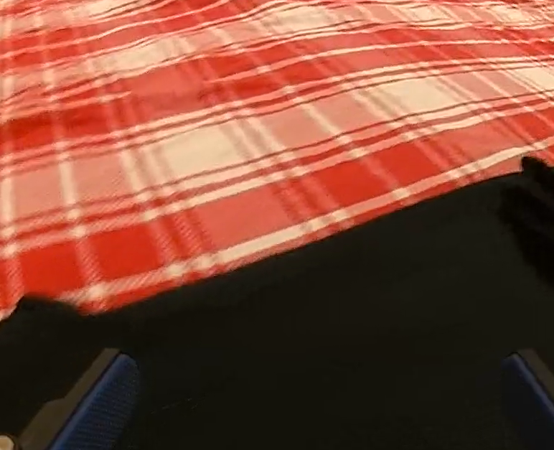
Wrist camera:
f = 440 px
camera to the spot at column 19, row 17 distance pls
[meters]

0.43 m

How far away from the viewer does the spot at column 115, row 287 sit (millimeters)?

192 mm

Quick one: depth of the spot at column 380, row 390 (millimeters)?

159 mm

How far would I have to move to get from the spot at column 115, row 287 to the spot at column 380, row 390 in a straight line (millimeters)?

124 mm

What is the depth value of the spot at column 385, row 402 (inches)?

6 in

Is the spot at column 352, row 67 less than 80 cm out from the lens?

yes

